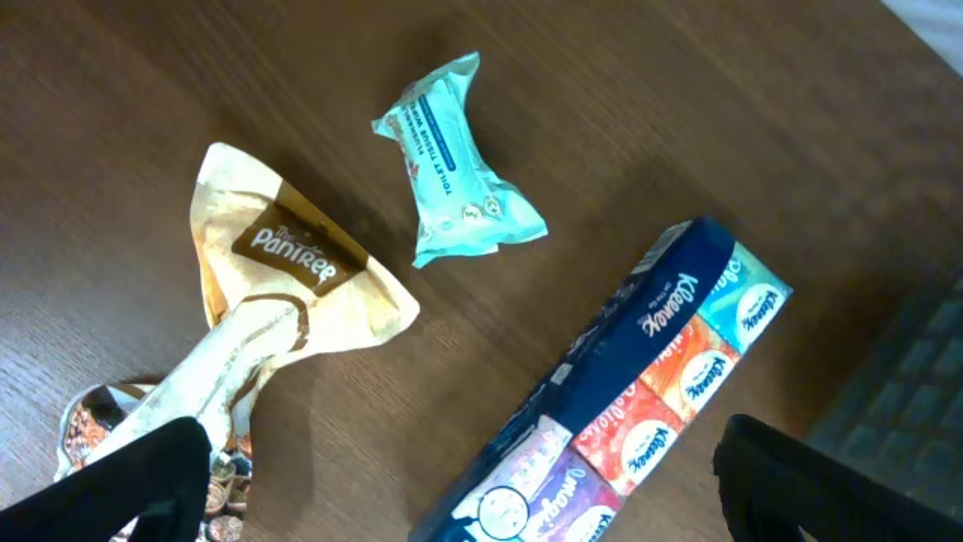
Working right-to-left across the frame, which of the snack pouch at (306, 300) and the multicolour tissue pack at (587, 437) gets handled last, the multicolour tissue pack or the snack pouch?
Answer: the snack pouch
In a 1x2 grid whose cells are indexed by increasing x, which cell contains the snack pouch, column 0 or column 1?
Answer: column 0
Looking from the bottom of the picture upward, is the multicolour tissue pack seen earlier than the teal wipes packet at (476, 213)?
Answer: yes
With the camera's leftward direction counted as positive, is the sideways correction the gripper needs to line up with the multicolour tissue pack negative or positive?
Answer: negative
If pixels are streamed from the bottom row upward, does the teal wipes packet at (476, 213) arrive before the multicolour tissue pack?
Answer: no
